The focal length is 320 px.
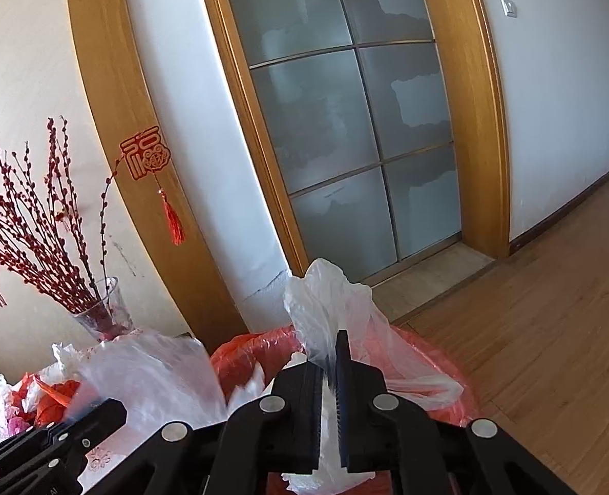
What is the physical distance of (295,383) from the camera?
90 millimetres

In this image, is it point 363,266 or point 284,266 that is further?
point 363,266

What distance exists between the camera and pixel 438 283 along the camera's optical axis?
1.367 meters

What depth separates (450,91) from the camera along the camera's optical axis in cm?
119.9

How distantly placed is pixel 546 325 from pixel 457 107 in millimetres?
1010

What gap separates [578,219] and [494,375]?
1352mm

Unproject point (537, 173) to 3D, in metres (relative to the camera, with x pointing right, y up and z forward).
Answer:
(1.156, 0.389, 1.244)

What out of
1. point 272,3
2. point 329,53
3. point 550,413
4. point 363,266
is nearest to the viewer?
point 550,413

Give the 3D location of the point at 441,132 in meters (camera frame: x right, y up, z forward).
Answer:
(0.630, 0.543, 1.309)

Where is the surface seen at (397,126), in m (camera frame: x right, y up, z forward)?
(0.385, 0.517, 1.234)

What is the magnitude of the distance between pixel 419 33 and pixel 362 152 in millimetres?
642

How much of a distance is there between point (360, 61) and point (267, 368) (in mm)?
1180

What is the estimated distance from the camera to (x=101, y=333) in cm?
53.8

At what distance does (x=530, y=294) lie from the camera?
3.617 ft

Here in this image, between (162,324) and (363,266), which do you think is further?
(363,266)

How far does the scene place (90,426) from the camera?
0.124 metres

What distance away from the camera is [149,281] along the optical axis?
821mm

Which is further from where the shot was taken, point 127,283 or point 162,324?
point 162,324

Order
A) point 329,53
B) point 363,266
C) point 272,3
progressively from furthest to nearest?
point 363,266 → point 329,53 → point 272,3

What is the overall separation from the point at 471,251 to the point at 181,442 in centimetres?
168.0

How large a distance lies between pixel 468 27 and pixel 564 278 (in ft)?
3.891

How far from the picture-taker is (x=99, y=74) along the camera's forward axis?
57.5 centimetres

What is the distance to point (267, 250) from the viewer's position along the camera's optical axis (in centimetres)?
91.7
